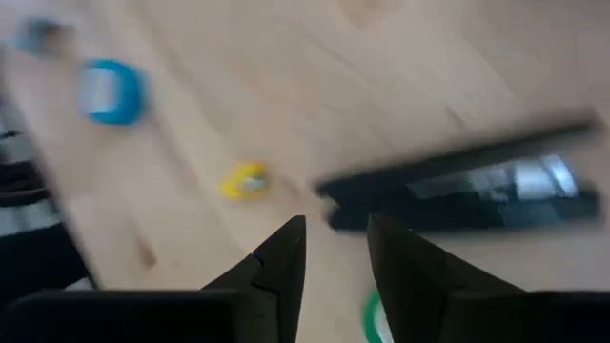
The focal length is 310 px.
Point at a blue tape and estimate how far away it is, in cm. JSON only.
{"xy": [119, 112], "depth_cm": 29.2}
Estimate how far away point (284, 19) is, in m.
0.253
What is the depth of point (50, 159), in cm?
37.3
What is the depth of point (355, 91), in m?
0.233
